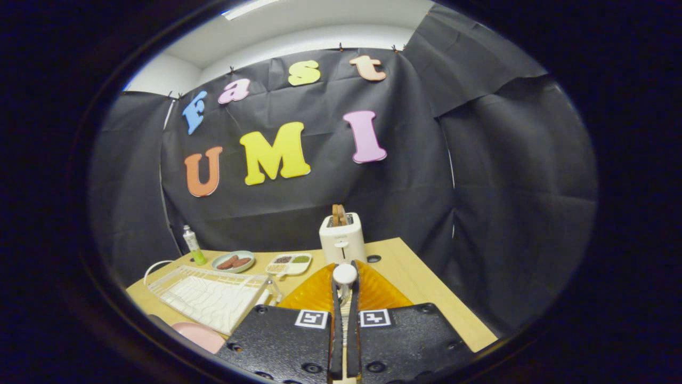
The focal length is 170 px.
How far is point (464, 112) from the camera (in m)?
0.514
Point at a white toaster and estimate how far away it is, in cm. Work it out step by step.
Location: (342, 239)
Edges: (321, 243), (363, 236)
Size in pixels = sqrt((363 - 321)^2 + (243 - 236)^2) = 43 px
Real size: about 11.6 cm
Distance = focal length * real size / size in pixels = 170 * 11.6 / 43 = 45.9 cm
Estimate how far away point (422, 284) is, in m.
0.333
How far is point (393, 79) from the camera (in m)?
0.701
